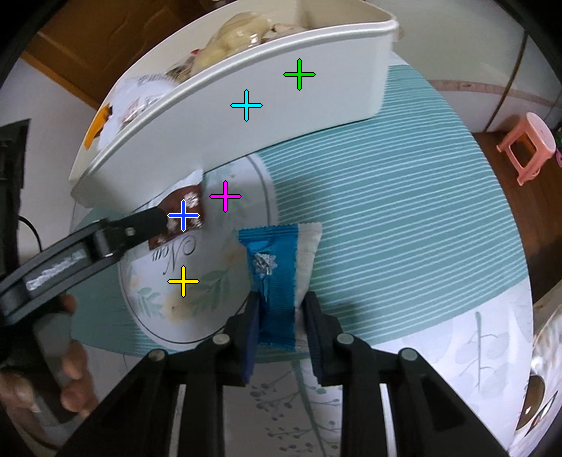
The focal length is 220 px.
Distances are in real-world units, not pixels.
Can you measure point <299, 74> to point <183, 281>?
About 18.2 centimeters
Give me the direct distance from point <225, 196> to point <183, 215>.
About 4.1 centimeters
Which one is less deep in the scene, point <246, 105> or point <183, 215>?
Point <246, 105>
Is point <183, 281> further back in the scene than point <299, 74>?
Yes
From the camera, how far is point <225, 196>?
About 17.3 centimeters
